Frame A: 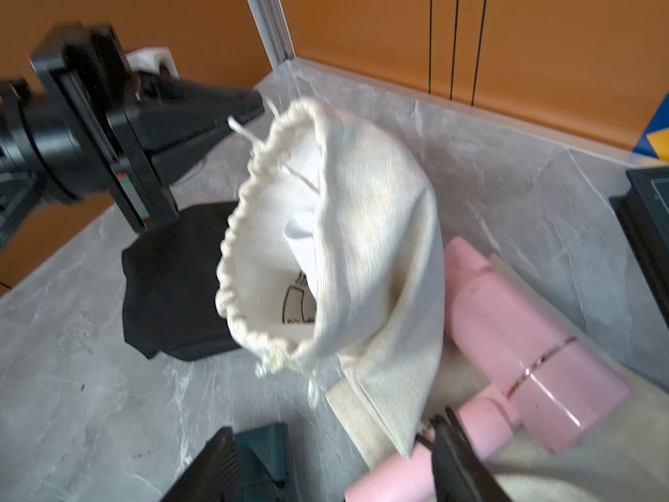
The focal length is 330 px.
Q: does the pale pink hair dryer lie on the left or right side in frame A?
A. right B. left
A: A
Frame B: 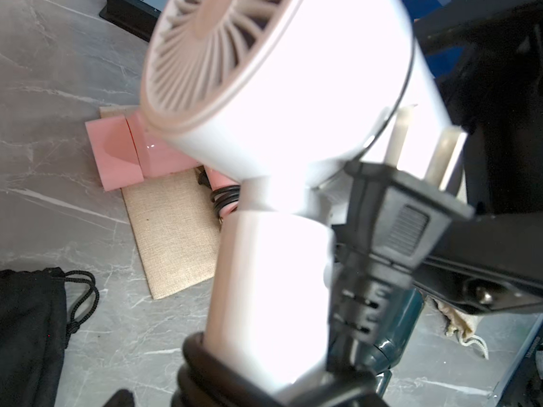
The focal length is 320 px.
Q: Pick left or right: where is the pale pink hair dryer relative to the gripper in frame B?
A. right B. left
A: B
